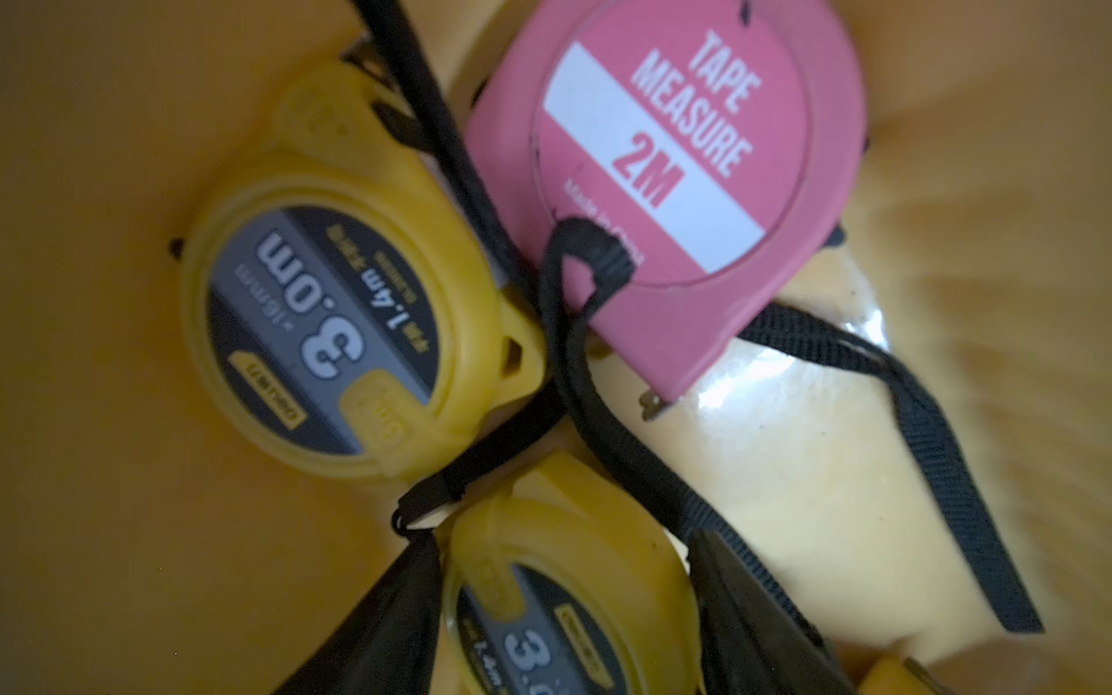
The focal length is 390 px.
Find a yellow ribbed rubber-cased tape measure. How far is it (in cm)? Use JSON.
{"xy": [361, 341], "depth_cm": 6.3}
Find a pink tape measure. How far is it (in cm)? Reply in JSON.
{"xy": [669, 119], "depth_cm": 5.9}
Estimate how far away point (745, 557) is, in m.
0.101
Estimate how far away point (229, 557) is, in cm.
7.7
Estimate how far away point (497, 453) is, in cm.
9.7
